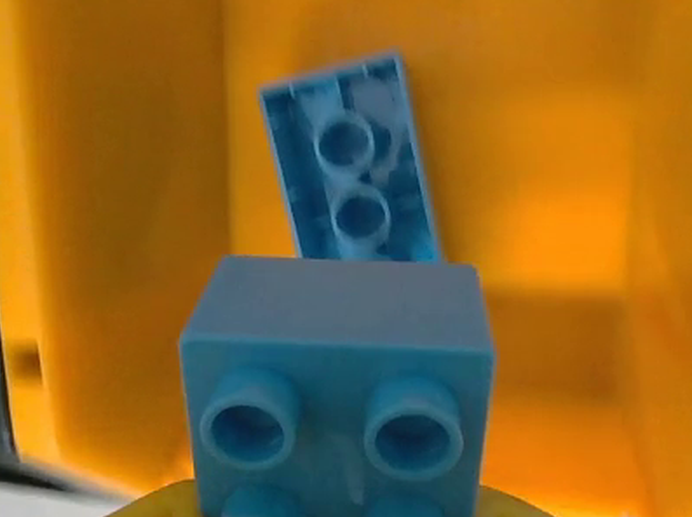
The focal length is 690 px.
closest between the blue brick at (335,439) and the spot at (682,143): The blue brick at (335,439)
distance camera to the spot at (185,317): 6.1in
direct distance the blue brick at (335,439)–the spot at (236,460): 0.4in
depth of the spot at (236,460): 2.8in
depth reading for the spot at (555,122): 6.2in
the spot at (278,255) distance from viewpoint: 7.0in
